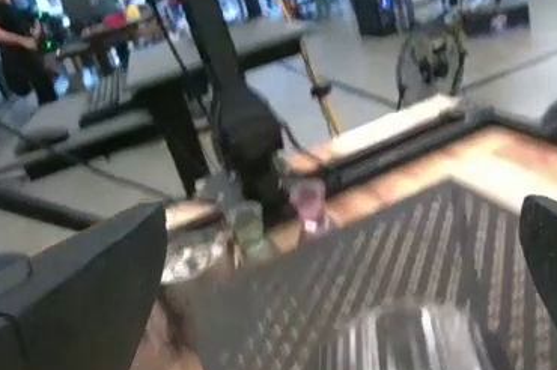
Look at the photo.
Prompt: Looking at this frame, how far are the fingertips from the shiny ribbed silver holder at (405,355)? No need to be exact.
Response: Around 16cm.

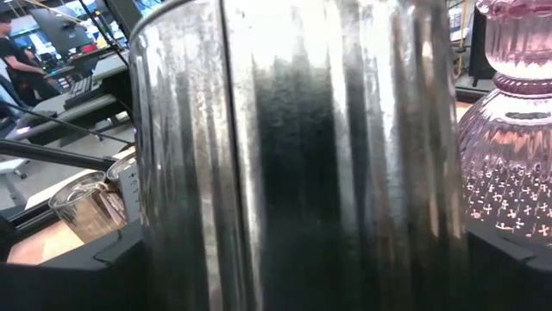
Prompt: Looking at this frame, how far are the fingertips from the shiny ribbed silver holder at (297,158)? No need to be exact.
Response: Around 6cm.

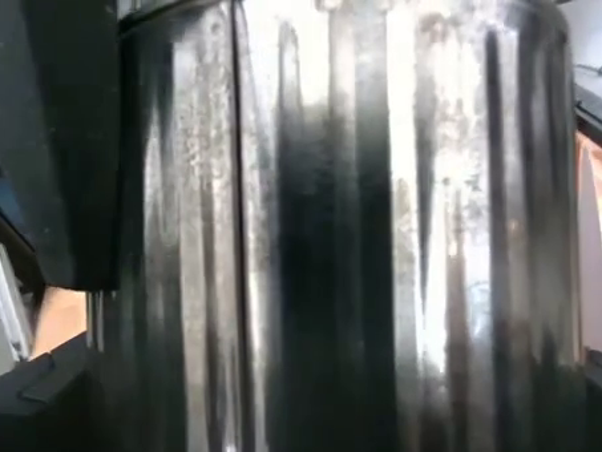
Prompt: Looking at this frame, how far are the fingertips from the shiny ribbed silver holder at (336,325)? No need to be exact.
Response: Around 6cm.

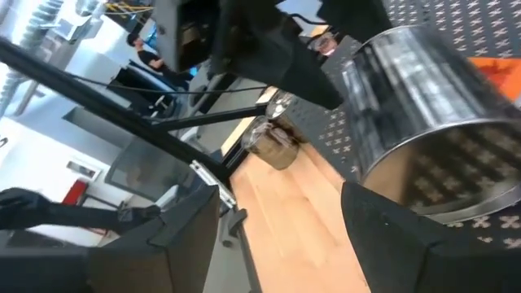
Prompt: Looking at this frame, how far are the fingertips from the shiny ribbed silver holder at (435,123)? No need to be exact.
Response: Around 7cm.

